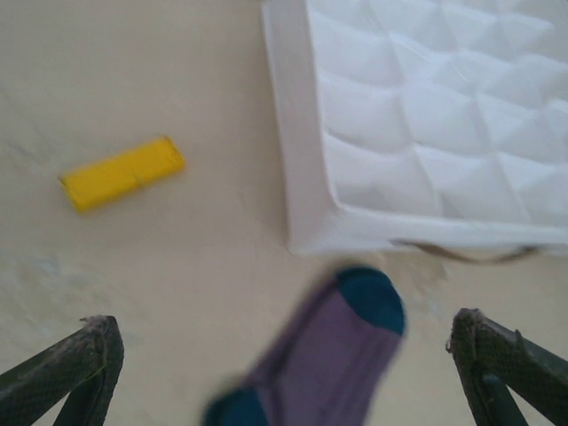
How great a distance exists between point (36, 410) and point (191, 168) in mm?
254

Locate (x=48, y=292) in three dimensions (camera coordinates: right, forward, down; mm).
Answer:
(-163, 240, 57)

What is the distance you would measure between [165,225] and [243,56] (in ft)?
0.69

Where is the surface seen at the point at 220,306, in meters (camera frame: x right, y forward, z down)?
(-0.046, 0.268, 0.074)

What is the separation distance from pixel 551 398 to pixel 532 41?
1.475 feet

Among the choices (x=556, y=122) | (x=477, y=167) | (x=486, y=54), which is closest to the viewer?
(x=477, y=167)

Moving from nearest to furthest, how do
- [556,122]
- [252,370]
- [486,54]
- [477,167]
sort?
[252,370]
[477,167]
[556,122]
[486,54]

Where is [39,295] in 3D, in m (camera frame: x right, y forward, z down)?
(-0.168, 0.238, 0.059)

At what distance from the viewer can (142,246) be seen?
269 millimetres

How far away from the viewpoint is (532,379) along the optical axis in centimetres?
6.8

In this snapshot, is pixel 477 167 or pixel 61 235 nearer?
pixel 61 235

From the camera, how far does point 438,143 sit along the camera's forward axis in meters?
0.28

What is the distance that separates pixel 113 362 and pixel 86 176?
0.21 meters

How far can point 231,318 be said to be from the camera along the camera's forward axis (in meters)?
0.27

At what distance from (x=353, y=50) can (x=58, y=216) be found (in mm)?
273

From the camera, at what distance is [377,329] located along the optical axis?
27.4 centimetres

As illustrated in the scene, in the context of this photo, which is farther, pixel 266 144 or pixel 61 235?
pixel 266 144

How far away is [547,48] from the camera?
0.38 m

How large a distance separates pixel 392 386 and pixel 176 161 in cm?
25.6

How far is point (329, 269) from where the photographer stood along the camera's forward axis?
0.999 feet

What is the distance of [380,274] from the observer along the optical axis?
298mm

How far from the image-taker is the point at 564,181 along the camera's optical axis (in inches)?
11.83

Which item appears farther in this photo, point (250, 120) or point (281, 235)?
point (250, 120)
